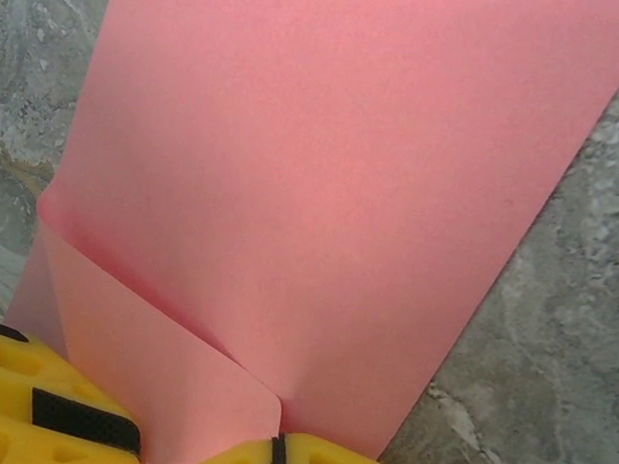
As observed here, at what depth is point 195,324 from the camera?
0.103m

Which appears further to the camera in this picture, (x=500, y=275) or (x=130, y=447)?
(x=130, y=447)

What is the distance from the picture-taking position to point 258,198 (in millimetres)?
95

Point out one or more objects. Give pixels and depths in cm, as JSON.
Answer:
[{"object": "sheet", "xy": [351, 148], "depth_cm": 8.7}]

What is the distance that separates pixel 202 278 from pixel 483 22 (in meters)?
0.065

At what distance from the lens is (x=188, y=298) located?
4.08 inches

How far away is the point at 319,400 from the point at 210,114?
0.057 meters

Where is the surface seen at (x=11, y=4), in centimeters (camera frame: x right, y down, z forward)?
(-7.3, -5.6, 12.6)

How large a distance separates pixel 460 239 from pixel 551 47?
0.028 metres

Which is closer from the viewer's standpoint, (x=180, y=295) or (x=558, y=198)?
(x=558, y=198)

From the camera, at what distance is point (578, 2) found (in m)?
0.072

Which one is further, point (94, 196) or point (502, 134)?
point (94, 196)

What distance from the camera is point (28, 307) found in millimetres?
127

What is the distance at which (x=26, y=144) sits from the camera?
125 mm

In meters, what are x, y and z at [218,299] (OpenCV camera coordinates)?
(-0.018, 0.013, 0.100)

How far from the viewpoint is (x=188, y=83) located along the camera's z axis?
10.2 cm

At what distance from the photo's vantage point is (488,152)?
0.078 metres
